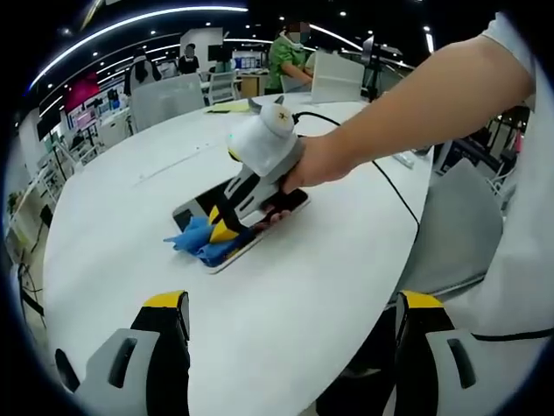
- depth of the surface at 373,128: 18 cm.
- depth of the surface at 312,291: 23 cm.
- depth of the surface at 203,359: 15 cm.
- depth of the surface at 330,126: 70 cm.
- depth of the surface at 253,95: 411 cm.
